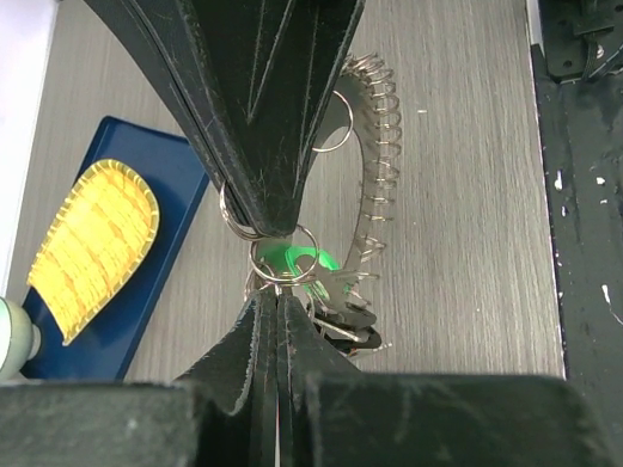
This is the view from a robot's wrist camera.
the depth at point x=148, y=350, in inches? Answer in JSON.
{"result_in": 20.5}
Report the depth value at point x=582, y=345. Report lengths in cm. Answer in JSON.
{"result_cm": 35.3}
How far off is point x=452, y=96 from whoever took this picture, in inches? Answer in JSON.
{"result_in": 17.6}
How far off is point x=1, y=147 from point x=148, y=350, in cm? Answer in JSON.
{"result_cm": 44.5}
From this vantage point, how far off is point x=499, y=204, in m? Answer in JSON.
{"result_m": 0.404}
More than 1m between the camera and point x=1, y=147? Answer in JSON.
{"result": false}
